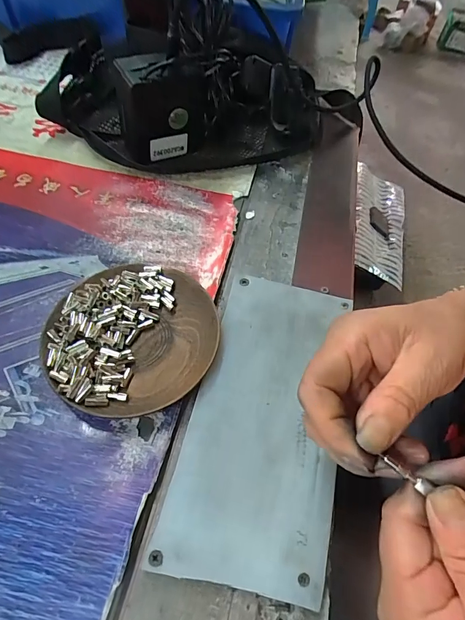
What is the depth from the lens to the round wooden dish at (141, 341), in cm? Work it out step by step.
Opposite edges: (41, 341), (219, 341)
True span across the line of sight ≈ 12.5 cm
Apparent span = 219 − 41 = 178 px
Focal length ≈ 380 px
Distance from the camera = focal length × true span ÷ apparent span = 380 × 12.5 ÷ 178 = 26.7 cm
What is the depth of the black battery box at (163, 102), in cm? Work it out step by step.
Opposite edges: (154, 53), (154, 162)
True span across the line of sight ≈ 10.6 cm
Apparent span = 162 − 53 = 109 px
Distance from the camera = focal length × true span ÷ apparent span = 380 × 10.6 ÷ 109 = 37.0 cm
